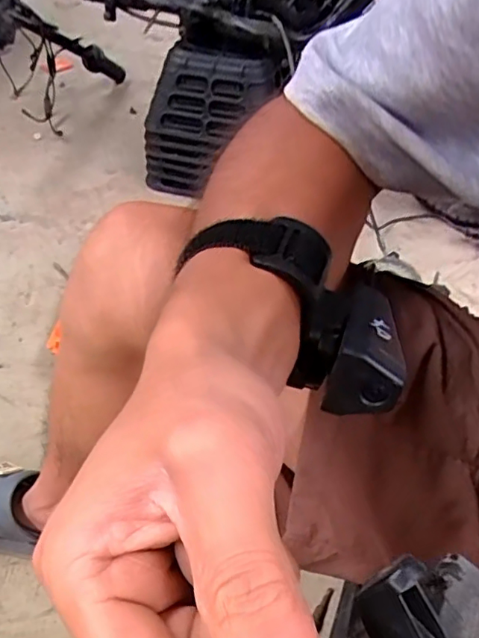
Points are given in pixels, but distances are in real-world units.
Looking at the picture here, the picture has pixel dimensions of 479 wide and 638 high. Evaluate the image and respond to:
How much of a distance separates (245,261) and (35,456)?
1.903ft

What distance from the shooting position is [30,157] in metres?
1.202

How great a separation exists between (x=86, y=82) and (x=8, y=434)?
1052 mm

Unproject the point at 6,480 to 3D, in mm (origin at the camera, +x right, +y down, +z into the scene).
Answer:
(-280, 192, 561)

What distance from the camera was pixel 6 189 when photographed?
1103mm

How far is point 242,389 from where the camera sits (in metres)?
0.132

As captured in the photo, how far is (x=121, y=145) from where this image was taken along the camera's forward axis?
128.9cm

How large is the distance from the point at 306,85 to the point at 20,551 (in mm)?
545

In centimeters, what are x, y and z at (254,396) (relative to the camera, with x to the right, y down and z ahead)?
(0.3, 2.1, 13.2)

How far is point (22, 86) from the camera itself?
135.4 centimetres

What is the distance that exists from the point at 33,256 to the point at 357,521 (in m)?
0.825

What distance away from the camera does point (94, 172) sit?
1.171 metres

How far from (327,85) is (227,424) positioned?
0.216 m

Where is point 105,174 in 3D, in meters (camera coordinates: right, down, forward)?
(-0.293, -0.280, 1.177)

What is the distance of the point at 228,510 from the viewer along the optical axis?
0.106m

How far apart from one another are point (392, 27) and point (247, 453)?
0.229 metres

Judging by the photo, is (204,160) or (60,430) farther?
(204,160)

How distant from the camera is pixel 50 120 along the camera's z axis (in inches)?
51.56

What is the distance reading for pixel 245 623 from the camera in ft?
0.322
